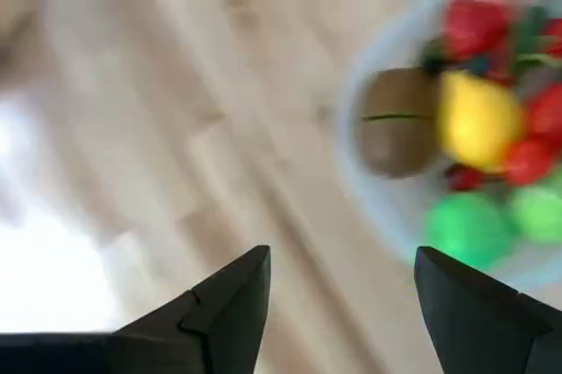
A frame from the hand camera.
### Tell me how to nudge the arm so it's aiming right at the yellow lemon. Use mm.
76 to the right, then 33 up

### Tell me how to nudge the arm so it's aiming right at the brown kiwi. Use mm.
33 to the right, then 20 up

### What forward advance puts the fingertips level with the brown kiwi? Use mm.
104

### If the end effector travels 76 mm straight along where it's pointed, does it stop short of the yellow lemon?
yes

